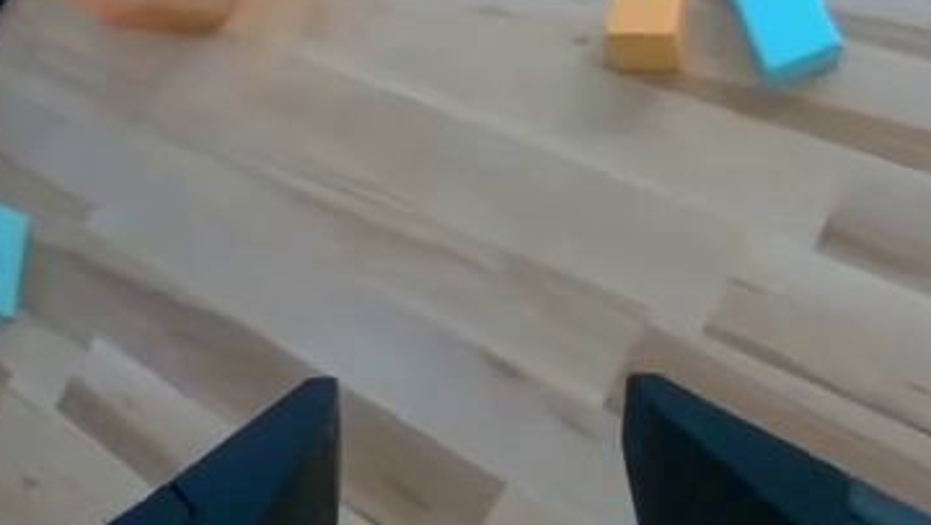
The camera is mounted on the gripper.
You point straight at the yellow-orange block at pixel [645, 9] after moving 8.6 cm to the right and 3.5 cm up.
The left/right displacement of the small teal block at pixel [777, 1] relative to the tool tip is 13.8 cm to the right.
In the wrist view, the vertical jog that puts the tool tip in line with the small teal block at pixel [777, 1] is 3.8 cm up.
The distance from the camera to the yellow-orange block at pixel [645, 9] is 34.4 cm.
